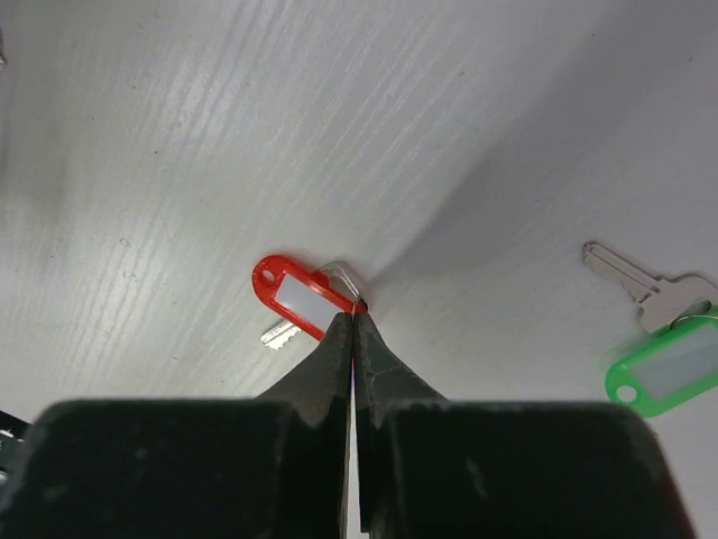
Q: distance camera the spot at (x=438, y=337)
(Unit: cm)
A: 17.0
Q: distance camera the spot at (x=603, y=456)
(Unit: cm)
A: 3.1
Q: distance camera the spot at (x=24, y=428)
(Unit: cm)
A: 24.0
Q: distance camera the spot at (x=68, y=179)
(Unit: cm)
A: 15.3
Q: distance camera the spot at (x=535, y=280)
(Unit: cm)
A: 15.1
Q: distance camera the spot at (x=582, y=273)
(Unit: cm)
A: 14.8
